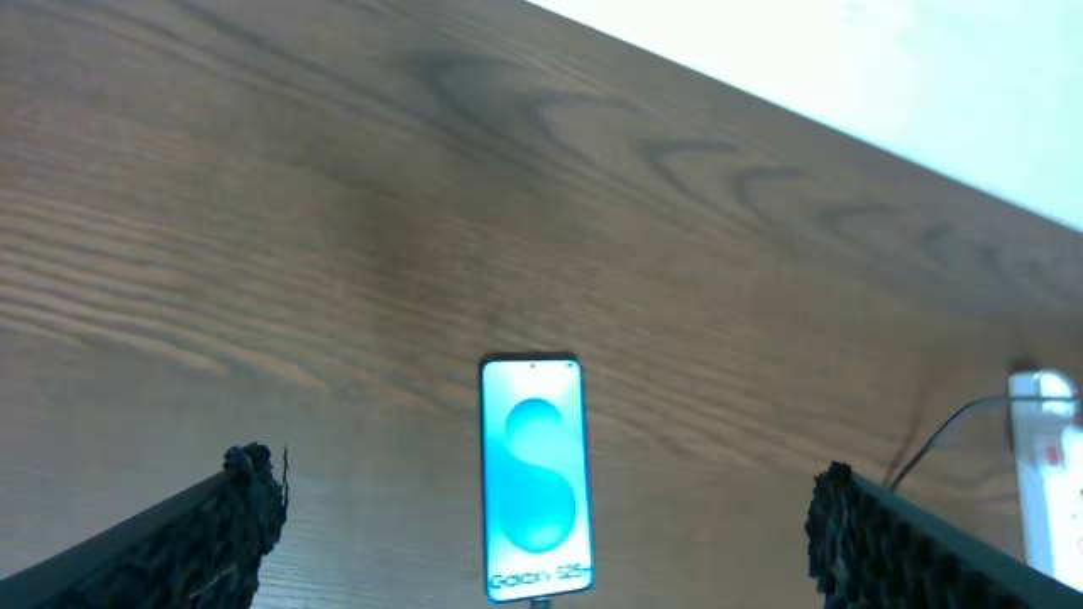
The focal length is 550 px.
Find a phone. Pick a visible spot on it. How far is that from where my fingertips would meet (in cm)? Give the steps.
Where the fingertips would meet: pixel (540, 499), depth ~ 9.5 cm
Phone: pixel (535, 467), depth ~ 37.5 cm
Ahead = object depth - fingertip depth = 37.5 - 9.5 = 28.0 cm
Right of the fingertips ~ -0.6 cm
Down from the fingertips ~ 7.7 cm
Total distance = sqrt(ahead**2 + right**2 + down**2) = sqrt(28.0**2 + (-0.6)**2 + 7.7**2) = 29.0 cm
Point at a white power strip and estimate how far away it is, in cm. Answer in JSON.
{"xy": [1046, 437], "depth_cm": 51.3}
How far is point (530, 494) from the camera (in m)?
0.371
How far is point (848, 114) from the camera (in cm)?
53.7
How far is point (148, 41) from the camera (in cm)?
35.9
